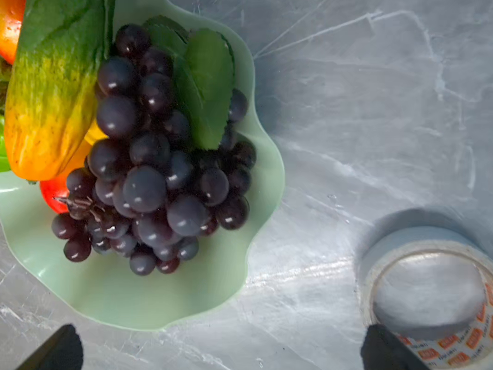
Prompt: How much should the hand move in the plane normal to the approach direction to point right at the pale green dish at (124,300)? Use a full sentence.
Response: The sideways and vertical offset from the gripper's axis to the pale green dish at (124,300) is 7.5 cm to the left and 10.6 cm down.

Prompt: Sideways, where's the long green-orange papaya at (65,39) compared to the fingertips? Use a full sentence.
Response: Seen from the wrist camera, the long green-orange papaya at (65,39) is offset from the fingertips by 7.4 cm to the left.

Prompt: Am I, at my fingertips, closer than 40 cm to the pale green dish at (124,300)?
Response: yes

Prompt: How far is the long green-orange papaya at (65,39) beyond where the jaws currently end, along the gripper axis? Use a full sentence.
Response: In the gripper's forward direction, the gap from the tips to the long green-orange papaya at (65,39) measures 9.7 cm.

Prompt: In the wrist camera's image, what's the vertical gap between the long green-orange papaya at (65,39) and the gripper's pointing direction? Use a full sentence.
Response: In the gripper frame, the long green-orange papaya at (65,39)'s up/down displacement from the approach line is 7.0 cm up.

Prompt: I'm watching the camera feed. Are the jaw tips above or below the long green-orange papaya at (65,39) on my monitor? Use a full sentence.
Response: In the photo, the jaw tips are below the long green-orange papaya at (65,39).

